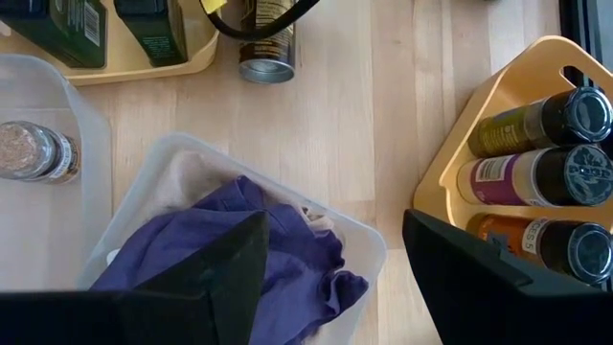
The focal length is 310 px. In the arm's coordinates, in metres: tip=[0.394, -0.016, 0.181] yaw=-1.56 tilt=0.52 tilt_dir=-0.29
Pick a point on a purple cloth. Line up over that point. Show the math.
Purple cloth: at (295, 257)
Spot straight below the gripper: (291, 220)
Offset right in the picture ≈ 0.004 m
Offset up in the picture ≈ -0.027 m
Picture right, in the arm's axes = (cos(yaw), sin(yaw)) = (cos(-1.56), sin(-1.56)) = (0.011, -1.000)
Picture up, in the arm's axes = (-sin(yaw), cos(yaw)) = (1.000, 0.011)
Move = offset right × picture right + offset up × picture up = 0.004 × (0.011, -1.000) + (-0.027) × (1.000, 0.011) = (-0.027, -0.004) m
Target = tip + move = (0.394, -0.016) + (-0.027, -0.004) = (0.367, -0.020) m
Length of the move = √((-0.027)² + (-0.004)²) = 0.027 m
Already lined up (within 0.02 m)? 0.027 ≥ 0.02, so no
